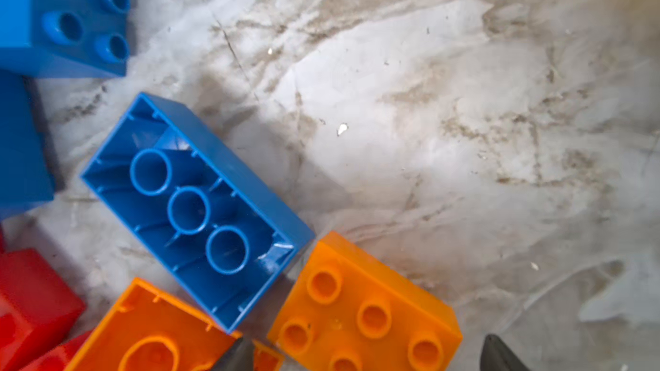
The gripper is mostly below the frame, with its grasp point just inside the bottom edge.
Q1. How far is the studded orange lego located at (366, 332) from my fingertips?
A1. Estimated at 1.3 cm.

